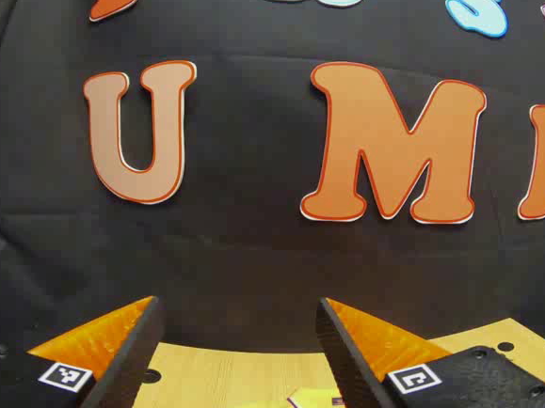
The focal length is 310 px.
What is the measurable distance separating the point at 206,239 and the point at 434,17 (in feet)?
2.323

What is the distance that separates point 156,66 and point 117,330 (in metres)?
0.562

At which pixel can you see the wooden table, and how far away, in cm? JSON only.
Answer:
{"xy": [222, 379], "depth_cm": 53.0}

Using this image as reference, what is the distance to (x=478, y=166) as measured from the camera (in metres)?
0.504

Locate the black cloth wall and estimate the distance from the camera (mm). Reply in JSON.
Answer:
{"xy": [242, 252], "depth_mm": 588}

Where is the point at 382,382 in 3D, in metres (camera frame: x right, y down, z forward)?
(0.038, 0.068, 0.079)

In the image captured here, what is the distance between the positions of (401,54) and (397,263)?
1.556ft

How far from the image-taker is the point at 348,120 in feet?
1.635

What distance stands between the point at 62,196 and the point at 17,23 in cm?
54.3

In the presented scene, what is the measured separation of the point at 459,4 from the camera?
1.363ft

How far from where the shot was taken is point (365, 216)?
0.553 metres

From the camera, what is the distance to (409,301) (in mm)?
616

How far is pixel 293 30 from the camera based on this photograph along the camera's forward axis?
47.3cm

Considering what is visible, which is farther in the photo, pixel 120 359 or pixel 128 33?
pixel 128 33

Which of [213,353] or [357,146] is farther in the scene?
[213,353]

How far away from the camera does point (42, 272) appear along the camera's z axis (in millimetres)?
556

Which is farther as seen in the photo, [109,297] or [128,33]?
[109,297]

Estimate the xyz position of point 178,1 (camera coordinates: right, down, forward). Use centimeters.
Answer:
(-18.6, -47.4, 46.6)

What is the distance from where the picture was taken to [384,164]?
515mm
